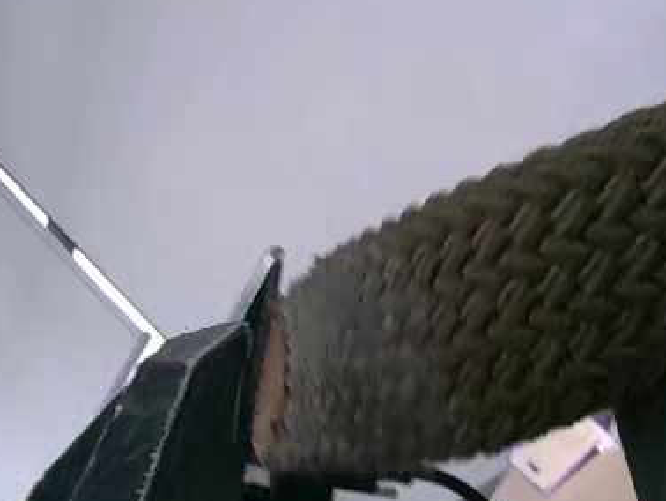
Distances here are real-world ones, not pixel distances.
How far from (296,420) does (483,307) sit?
36 millimetres

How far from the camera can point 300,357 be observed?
0.099 m

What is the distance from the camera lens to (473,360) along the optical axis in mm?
77

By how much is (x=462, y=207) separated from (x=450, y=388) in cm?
2.1

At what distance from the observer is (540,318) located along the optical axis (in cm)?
7.4

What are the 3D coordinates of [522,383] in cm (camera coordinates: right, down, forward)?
(2.1, 1.5, 7.5)

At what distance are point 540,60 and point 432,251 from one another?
875mm

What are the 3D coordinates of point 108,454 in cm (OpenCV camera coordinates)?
(-2.1, 1.9, 6.6)

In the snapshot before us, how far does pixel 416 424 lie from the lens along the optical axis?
0.084 metres

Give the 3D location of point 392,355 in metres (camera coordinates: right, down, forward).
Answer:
(0.007, 0.013, 0.083)

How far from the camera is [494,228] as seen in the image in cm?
7.7

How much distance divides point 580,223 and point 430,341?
2.1 cm

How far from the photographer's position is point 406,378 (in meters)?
0.082

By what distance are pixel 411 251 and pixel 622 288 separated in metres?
0.025

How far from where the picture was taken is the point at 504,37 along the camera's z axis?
0.896 m

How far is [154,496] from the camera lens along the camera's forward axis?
6.3cm

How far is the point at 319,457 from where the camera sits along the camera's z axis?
9.4 cm

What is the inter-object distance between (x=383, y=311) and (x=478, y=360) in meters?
0.014
